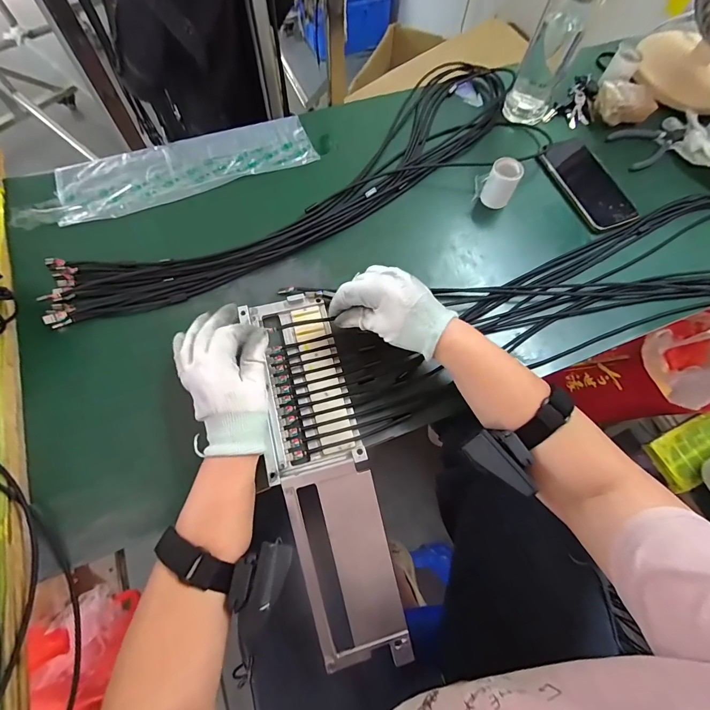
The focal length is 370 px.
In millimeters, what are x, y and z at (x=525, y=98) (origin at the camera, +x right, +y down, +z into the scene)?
(255, -384, 553)

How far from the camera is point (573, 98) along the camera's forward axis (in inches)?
22.78

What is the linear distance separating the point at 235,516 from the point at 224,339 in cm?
16.0

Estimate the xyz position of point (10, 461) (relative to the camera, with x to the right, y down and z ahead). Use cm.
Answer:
(-33.3, 10.3, 35.7)

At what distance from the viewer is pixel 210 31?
1.885 feet

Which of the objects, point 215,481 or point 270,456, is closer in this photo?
point 215,481

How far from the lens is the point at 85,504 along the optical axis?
14.63 inches

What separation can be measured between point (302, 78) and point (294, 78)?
32mm

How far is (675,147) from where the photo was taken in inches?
21.85

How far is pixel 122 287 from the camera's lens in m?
0.441

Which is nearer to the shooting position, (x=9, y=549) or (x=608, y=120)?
(x=9, y=549)

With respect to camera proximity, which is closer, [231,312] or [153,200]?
[231,312]

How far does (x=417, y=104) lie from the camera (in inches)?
22.65

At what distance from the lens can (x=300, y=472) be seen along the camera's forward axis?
365 millimetres

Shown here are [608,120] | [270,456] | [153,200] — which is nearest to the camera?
[270,456]

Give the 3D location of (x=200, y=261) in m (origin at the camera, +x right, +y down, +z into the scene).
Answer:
(-0.190, -0.116, 0.455)

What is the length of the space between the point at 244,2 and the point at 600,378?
0.847 metres

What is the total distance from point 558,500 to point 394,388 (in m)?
0.187

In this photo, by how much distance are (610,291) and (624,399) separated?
0.906ft

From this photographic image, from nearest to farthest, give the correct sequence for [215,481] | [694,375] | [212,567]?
[212,567], [215,481], [694,375]

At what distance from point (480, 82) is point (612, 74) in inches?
8.21

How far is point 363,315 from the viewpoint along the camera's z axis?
1.251 ft

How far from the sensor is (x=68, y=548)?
0.349 meters
